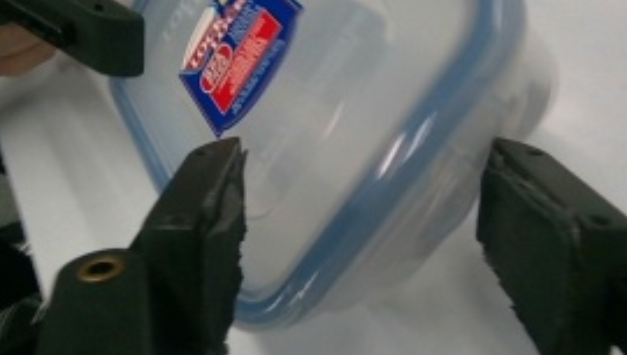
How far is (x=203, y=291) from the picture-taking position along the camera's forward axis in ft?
0.23

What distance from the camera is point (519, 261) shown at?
85 millimetres

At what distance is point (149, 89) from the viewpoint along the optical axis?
0.556ft

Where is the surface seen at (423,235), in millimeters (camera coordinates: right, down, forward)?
(27, 14, 126)

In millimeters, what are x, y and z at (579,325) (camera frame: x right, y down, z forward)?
(38, 21, 73)

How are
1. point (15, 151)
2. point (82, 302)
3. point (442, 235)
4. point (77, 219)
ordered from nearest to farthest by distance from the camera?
point (82, 302) → point (442, 235) → point (77, 219) → point (15, 151)

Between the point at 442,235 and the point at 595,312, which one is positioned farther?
the point at 442,235

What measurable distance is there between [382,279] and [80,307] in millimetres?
90

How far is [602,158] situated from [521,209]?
63 millimetres

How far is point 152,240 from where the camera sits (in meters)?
0.07

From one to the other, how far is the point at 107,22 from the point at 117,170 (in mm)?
92

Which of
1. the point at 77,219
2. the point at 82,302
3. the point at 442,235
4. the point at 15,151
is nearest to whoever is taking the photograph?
the point at 82,302

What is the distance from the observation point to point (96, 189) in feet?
0.71

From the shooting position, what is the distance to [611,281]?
70 mm

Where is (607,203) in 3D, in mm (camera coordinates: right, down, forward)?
(43, 4, 74)

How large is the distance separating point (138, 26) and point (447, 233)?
105 mm

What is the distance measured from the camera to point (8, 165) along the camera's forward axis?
0.838ft

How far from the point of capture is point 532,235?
80mm

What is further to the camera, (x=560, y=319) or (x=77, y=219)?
(x=77, y=219)

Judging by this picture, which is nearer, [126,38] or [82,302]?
[82,302]

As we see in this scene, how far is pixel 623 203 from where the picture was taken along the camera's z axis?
12.4 cm
